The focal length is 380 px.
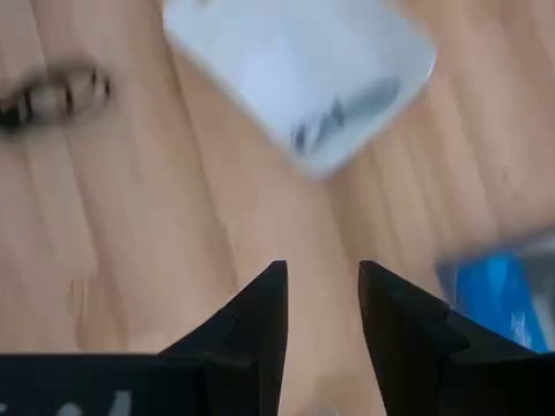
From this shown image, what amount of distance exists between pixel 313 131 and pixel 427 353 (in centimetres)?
31.7

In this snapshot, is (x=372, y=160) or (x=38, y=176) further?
(x=38, y=176)

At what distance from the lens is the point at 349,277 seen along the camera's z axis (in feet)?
1.188

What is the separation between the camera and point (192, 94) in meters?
0.390

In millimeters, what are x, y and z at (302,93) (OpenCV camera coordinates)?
(25, -114, 368)

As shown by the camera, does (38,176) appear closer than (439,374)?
No

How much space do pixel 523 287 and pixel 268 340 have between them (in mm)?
291

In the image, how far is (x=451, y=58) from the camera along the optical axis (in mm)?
353

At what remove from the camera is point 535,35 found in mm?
343

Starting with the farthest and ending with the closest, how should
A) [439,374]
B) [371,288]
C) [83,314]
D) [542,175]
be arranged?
[83,314]
[542,175]
[371,288]
[439,374]

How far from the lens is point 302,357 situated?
14.42 inches

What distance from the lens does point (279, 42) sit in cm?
37.3

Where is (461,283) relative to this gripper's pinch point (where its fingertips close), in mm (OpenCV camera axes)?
(133, 41, 182)

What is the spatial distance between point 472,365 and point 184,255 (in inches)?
14.03

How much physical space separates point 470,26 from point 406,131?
0.118m

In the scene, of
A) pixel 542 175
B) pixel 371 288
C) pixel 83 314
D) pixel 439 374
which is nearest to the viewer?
pixel 439 374

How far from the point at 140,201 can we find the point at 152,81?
5.00 inches

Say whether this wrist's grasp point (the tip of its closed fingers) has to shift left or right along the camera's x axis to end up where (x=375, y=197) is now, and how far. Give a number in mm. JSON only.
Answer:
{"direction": "right", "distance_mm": 81}

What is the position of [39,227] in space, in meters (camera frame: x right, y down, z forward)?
(-0.256, 0.021, 0.408)

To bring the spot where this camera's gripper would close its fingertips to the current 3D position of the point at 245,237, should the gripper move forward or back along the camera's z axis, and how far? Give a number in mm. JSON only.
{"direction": "forward", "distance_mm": 269}

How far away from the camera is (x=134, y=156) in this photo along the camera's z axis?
396 mm

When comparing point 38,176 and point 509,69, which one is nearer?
point 509,69

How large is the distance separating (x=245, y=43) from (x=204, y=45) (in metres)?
0.060

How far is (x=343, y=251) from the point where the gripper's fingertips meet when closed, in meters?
0.261

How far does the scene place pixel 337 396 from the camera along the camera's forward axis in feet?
1.183

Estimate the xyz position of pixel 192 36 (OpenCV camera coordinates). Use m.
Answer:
(-0.074, -0.151, 0.329)

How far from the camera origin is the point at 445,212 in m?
0.351
